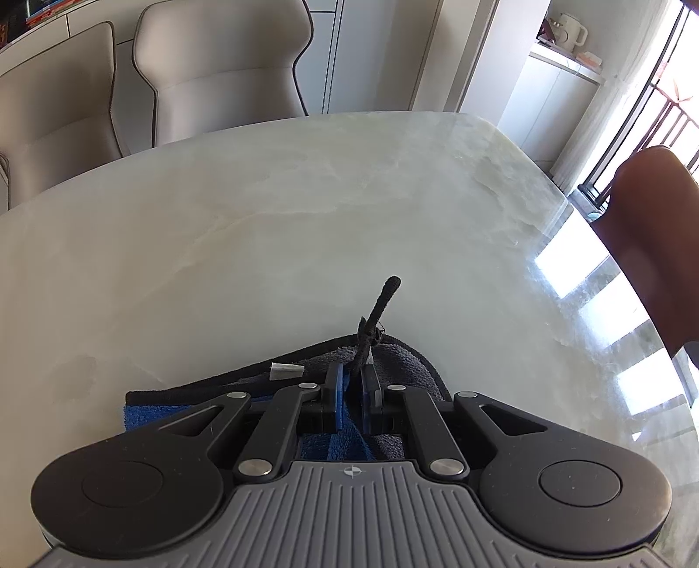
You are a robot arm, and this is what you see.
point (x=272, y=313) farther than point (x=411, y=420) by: 141 millimeters
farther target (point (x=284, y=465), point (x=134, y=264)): point (x=134, y=264)
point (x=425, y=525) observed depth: 43 millimeters
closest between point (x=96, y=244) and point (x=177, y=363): point (x=177, y=363)
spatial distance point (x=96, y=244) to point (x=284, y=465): 281 millimeters
